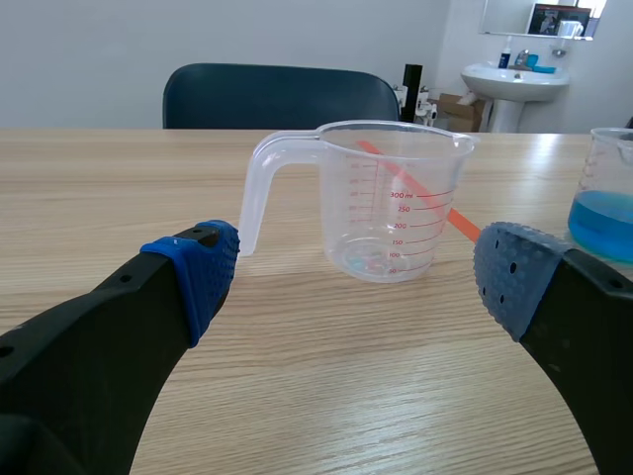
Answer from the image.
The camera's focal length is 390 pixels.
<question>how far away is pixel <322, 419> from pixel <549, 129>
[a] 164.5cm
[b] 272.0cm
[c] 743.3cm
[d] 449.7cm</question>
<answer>[b] 272.0cm</answer>
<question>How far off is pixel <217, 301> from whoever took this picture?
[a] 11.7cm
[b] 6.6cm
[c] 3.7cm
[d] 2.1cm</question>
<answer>[a] 11.7cm</answer>
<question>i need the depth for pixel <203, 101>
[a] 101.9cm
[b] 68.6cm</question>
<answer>[b] 68.6cm</answer>
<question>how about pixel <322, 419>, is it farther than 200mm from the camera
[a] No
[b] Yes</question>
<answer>[a] No</answer>
